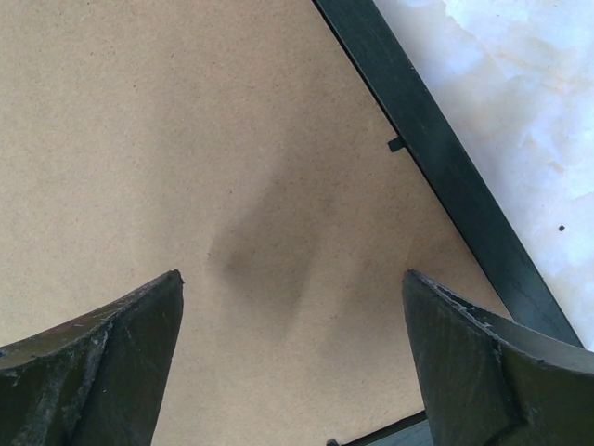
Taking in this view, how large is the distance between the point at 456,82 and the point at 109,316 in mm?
135

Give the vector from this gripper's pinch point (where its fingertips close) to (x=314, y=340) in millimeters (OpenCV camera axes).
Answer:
(9, 28, 19)

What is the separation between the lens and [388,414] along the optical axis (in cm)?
16.8

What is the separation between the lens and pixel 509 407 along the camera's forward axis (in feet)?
0.240

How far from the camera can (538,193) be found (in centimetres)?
14.6

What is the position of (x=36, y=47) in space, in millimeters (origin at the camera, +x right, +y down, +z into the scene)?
(-108, -72, 166)

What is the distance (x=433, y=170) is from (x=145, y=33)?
12.1cm

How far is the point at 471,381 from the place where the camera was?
9.0 cm

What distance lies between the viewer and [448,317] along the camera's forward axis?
0.103 meters

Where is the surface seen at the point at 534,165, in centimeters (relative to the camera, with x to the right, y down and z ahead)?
(8.7, -2.1, 14.5)

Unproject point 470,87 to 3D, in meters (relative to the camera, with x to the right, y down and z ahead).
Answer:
(0.063, -0.049, 0.144)

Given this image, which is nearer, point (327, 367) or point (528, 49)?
point (528, 49)

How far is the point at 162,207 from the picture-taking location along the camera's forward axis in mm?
169

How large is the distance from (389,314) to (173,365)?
101mm

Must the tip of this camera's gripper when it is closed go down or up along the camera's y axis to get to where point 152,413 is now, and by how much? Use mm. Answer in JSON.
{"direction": "down", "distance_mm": 34}

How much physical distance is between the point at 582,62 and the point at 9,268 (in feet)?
0.833

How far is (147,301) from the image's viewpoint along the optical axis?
4.43 inches

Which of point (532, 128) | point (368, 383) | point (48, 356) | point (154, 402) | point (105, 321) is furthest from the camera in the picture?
point (368, 383)

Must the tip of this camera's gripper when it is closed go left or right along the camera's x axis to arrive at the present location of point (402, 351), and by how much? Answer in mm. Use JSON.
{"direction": "right", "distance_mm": 44}

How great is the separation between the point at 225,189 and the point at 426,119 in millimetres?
80

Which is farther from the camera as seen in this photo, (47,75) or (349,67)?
(47,75)

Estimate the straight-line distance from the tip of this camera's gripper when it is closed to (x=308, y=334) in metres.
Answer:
0.032

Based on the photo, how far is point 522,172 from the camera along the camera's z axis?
0.146m

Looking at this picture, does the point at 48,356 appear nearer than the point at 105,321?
Yes

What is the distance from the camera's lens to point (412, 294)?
13.4cm

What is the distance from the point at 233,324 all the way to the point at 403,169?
3.76 inches

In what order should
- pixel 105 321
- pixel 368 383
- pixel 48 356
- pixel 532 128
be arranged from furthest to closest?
1. pixel 368 383
2. pixel 532 128
3. pixel 105 321
4. pixel 48 356
